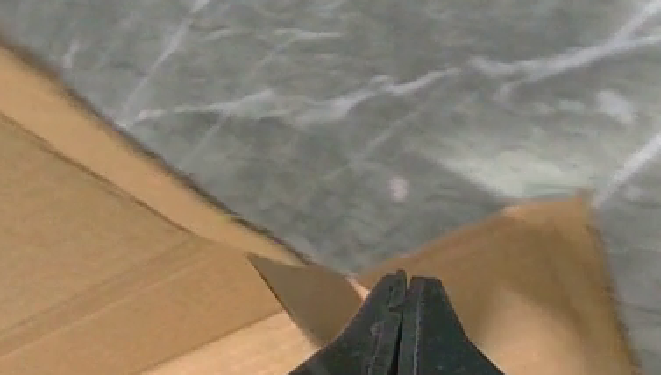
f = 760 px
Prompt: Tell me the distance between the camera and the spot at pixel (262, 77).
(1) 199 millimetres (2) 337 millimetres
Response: (1) 199 millimetres

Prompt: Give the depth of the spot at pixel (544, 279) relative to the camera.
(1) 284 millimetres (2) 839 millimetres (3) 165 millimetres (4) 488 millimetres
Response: (3) 165 millimetres

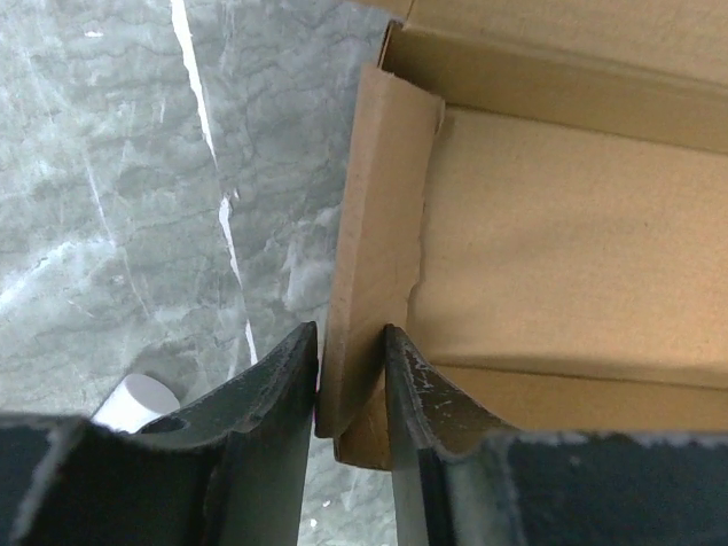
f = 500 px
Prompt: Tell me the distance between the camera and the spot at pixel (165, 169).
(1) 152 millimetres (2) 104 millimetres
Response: (1) 152 millimetres

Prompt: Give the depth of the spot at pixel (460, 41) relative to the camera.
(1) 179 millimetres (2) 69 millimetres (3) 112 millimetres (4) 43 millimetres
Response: (3) 112 millimetres

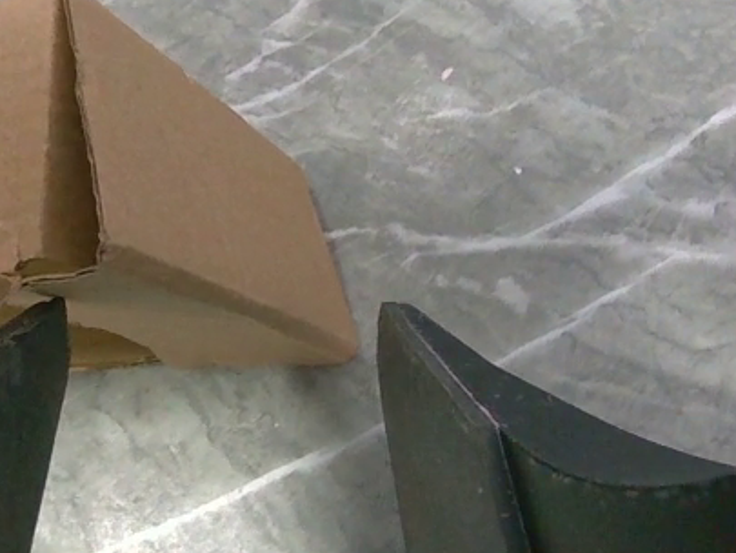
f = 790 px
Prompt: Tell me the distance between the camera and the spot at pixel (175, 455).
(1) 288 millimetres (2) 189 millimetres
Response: (2) 189 millimetres

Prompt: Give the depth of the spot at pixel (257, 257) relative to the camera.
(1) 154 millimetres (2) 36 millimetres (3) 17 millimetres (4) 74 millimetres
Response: (1) 154 millimetres

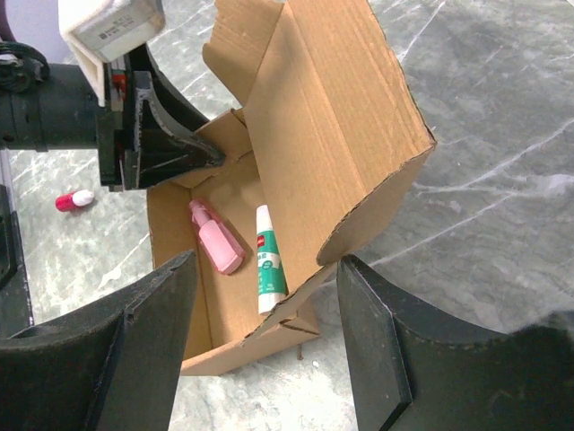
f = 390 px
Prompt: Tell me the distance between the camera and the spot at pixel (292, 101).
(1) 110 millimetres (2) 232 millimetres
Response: (2) 232 millimetres

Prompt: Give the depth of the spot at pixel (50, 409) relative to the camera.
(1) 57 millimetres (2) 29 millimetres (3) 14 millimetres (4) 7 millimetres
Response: (1) 57 millimetres

